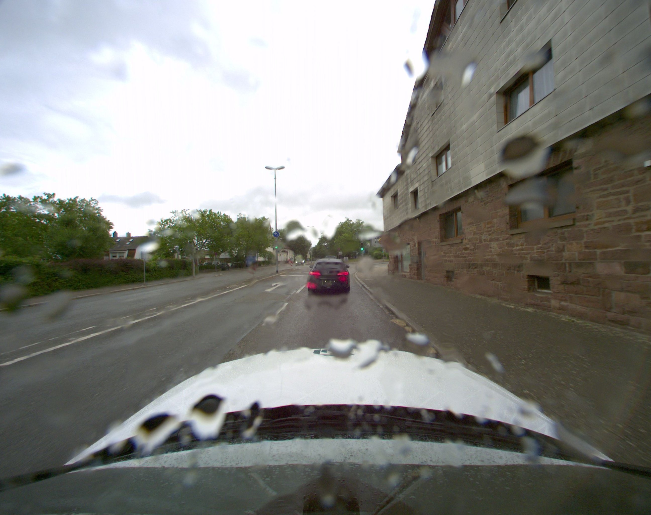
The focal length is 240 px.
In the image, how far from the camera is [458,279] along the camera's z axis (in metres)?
9.07

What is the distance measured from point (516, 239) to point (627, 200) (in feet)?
7.97

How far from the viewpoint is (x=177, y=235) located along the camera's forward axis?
145ft

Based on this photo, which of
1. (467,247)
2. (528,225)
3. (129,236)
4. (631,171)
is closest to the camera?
(631,171)

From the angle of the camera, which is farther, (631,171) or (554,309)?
(554,309)

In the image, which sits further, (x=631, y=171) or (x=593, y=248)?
(x=593, y=248)

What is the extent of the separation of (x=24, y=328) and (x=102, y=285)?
1252cm

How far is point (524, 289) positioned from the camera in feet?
20.1

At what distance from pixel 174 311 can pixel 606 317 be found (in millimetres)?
9778

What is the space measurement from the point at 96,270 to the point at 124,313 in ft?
40.2

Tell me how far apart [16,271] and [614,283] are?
21135mm

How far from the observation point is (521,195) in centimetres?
664

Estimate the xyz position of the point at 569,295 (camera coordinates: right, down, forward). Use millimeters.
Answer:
(4898, 794, 4990)

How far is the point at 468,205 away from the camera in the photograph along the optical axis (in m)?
8.44

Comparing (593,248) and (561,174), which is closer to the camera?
(593,248)

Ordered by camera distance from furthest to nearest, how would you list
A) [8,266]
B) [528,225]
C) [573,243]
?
[8,266] → [528,225] → [573,243]

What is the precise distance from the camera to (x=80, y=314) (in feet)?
23.6

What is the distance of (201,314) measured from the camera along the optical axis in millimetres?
6653

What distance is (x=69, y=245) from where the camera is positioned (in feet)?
96.0

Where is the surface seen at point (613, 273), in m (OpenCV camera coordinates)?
(4.90, 0.30, 4.21)

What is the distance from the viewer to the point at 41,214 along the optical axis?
41.9m

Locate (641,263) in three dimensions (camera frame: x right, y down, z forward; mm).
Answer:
(4898, 109, 3837)

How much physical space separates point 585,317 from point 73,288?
21.8 metres
